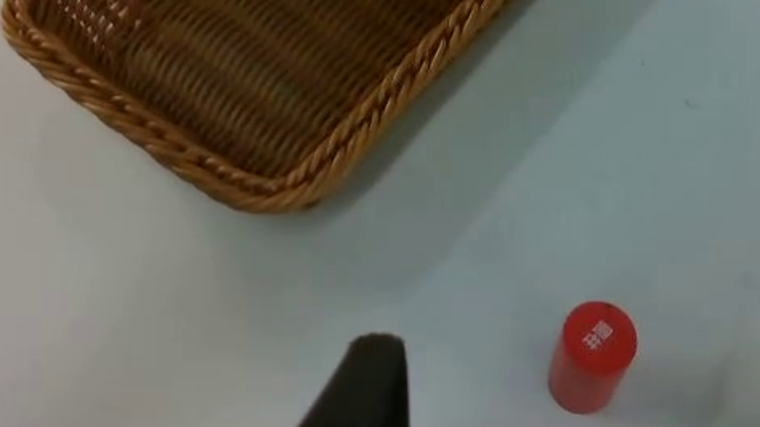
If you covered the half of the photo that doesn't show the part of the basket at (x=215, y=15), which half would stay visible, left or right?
left
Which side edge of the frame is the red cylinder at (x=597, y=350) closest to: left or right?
right
